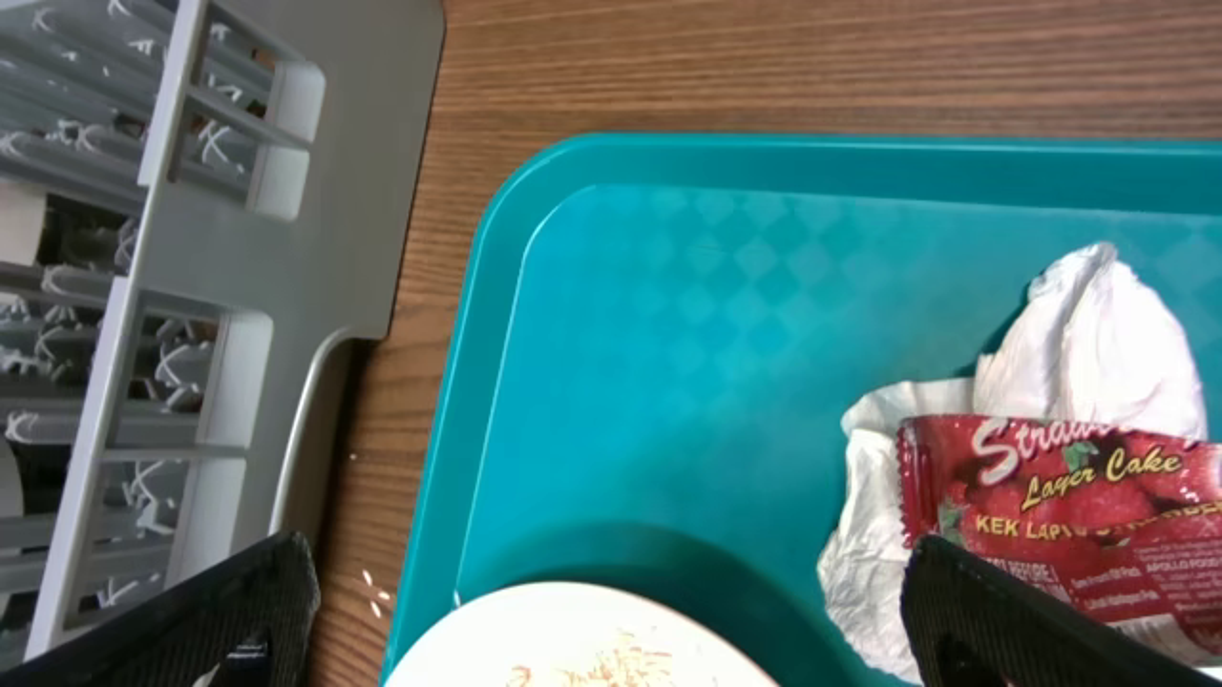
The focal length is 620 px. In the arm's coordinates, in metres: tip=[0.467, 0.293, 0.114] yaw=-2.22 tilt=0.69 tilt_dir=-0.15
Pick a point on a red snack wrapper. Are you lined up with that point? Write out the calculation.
Red snack wrapper: pixel (1079, 502)
Going straight down, the gripper lands at: (739, 502)
Error right in the picture ≈ 0.084 m
Error up in the picture ≈ 0.006 m
Picture right, in the arm's axes = (cos(yaw), sin(yaw)) = (cos(-2.22), sin(-2.22)) = (-0.605, -0.797)
Picture up, in the arm's axes = (-sin(yaw), cos(yaw)) = (0.797, -0.605)
Move = error right × picture right + error up × picture up = 0.084 × (-0.605, -0.797) + 0.006 × (0.797, -0.605) = (-0.046, -0.071) m
Goal = tip + move = (0.467, 0.293) + (-0.046, -0.071) = (0.421, 0.222) m
Length of the move = √((-0.046)² + (-0.071)²) = 0.085 m
Lined up (within 0.02 m)? 0.085 ≥ 0.02, so no
